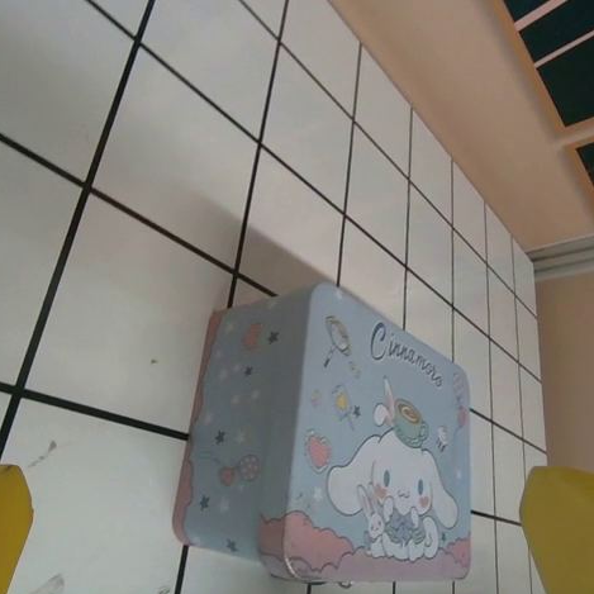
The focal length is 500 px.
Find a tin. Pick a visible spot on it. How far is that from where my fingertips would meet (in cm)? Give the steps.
Where the fingertips would meet: at (276, 489), depth ≈ 9.4 cm
Tin: at (334, 442), depth ≈ 22.2 cm
Forward = object depth - fingertip depth = 22.2 - 9.4 = 12.8 cm
Right of the fingertips ≈ 2.8 cm
Down from the fingertips ≈ 2.6 cm
Straight-line distance = sqrt(forward^2 + right^2 + down^2) = sqrt(12.8^2 + 2.8^2 + 2.6^2) = 13.4 cm
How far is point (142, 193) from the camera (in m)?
0.262
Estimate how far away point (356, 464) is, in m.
0.231
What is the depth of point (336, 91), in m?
0.429
